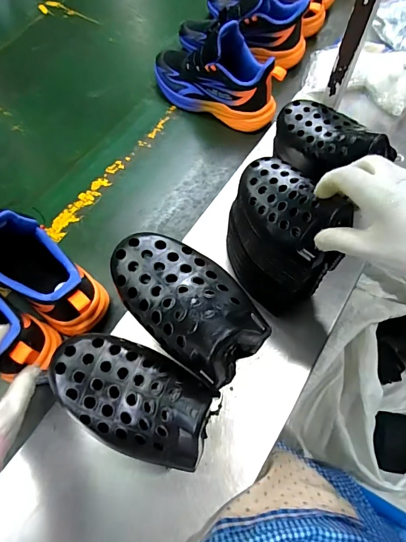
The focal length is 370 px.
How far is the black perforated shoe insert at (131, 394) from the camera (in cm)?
30.1
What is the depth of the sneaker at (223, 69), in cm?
63.7
